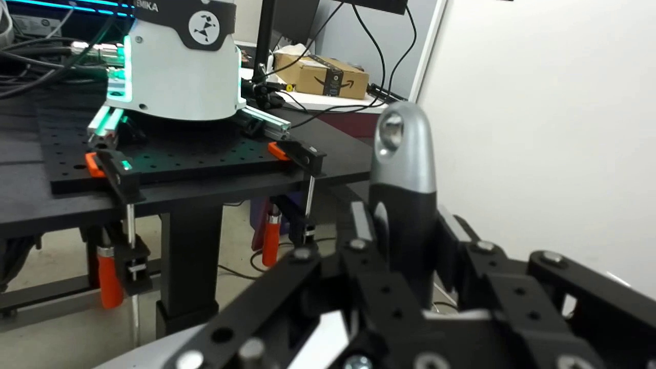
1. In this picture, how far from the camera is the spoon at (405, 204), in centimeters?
14.9 centimeters
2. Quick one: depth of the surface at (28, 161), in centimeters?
36.8 centimeters
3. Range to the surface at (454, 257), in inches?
5.4 inches
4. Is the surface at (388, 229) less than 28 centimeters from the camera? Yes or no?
Yes
